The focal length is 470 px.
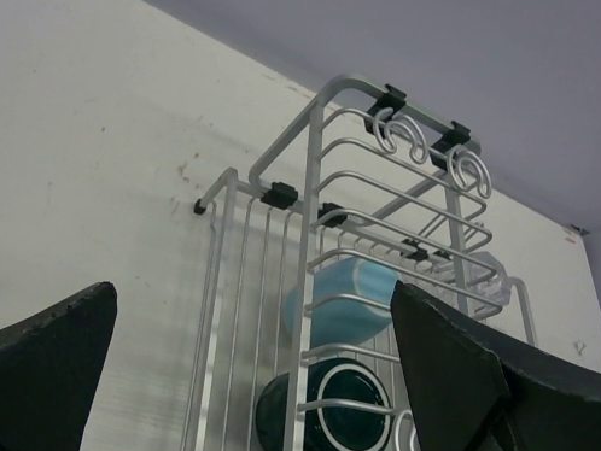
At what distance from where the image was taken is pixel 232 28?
2.165ft

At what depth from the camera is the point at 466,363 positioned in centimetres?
10.1

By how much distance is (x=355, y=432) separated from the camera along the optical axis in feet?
1.17

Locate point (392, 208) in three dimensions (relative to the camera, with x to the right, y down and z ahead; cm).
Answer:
(9.5, -1.8, 49.2)

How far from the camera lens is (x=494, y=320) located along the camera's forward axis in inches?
27.73

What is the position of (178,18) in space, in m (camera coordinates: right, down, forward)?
(-0.167, -0.281, 0.633)

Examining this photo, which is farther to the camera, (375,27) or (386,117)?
(375,27)

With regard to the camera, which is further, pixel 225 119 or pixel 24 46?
pixel 225 119

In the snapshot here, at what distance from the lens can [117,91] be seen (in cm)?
52.7

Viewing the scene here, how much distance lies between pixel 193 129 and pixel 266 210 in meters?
0.13

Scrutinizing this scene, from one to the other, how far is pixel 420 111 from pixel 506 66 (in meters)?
0.40

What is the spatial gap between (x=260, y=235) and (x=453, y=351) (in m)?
0.45

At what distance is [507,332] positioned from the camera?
71.1 cm

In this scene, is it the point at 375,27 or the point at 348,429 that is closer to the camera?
the point at 348,429

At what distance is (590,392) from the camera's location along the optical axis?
7.0 centimetres

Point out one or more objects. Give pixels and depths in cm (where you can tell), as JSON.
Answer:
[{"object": "blue mug", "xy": [348, 323], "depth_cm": 40.8}, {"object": "teal cup", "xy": [334, 413]}]

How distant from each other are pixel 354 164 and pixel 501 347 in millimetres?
605

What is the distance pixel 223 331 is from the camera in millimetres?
472
